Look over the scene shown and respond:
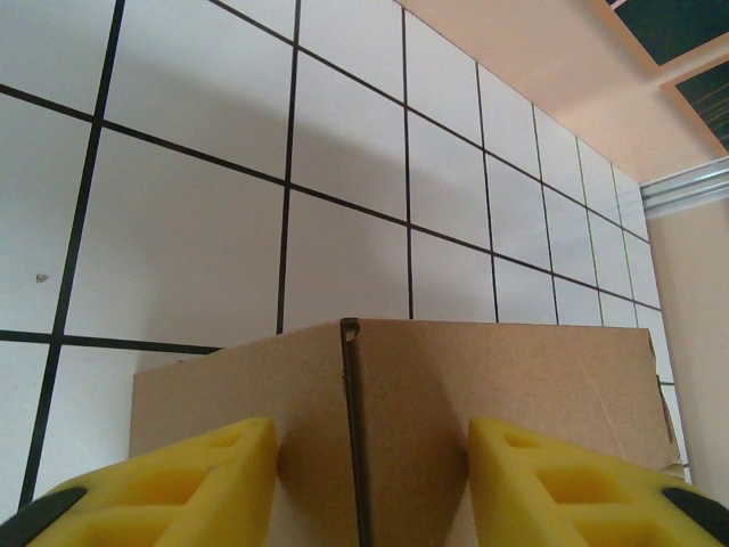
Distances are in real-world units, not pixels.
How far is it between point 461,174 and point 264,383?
12.52 inches

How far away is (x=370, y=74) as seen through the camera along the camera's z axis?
1.096 ft

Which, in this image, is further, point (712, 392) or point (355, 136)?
point (712, 392)

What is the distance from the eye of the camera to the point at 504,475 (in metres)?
0.07

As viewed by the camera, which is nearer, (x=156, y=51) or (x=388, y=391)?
(x=388, y=391)

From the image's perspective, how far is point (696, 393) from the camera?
23.82 inches

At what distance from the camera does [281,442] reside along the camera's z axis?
0.09 metres

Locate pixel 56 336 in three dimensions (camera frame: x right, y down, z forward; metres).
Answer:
(-0.122, 0.024, 0.179)

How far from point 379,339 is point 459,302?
10.47 inches

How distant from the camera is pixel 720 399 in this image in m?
0.59

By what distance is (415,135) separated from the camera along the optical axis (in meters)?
0.35

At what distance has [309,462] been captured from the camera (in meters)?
0.09

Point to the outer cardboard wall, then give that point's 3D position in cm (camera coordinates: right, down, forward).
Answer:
(512,375), at (3.7, 2.4, 11.0)

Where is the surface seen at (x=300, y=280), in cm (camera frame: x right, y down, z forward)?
(-3.5, 0.3, 25.7)

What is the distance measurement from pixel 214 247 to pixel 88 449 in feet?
0.34

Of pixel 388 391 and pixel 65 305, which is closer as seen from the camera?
pixel 388 391

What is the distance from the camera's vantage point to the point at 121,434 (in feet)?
0.61

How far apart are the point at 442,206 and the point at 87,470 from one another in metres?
0.28
